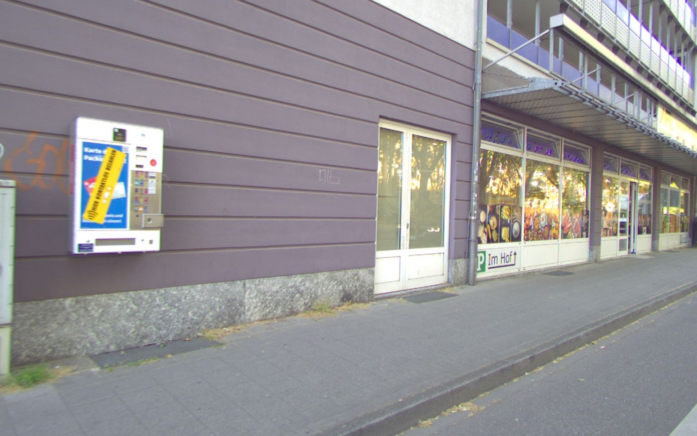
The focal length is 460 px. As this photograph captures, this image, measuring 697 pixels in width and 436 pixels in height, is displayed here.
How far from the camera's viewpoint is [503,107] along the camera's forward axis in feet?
28.7

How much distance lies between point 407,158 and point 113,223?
4351mm

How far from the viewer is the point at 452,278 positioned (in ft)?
25.5

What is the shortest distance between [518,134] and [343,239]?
18.4 feet

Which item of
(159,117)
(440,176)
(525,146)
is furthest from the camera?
(525,146)

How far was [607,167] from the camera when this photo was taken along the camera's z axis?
43.4 feet

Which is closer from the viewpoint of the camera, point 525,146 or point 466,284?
point 466,284

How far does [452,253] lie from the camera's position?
308 inches

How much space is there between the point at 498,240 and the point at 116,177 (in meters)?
7.11

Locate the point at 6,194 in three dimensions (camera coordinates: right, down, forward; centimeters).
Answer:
(-237, -16, 317)

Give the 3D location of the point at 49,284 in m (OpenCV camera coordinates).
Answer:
(-2.37, 0.51, 3.65)

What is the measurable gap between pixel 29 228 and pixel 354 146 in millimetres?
3657

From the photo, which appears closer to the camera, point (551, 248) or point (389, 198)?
point (389, 198)

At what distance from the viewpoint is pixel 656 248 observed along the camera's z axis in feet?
55.4

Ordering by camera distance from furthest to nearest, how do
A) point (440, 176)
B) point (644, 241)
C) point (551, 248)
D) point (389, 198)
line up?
point (644, 241), point (551, 248), point (440, 176), point (389, 198)

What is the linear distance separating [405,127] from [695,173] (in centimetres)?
2004

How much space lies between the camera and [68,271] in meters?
3.76

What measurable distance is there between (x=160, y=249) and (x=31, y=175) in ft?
3.90

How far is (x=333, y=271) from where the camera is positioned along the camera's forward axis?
228 inches

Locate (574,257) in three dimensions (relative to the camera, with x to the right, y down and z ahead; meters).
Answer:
(5.59, 0.94, 11.62)

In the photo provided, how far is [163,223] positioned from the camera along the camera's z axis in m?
4.29

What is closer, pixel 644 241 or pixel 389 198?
pixel 389 198

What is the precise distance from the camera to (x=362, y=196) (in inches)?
242
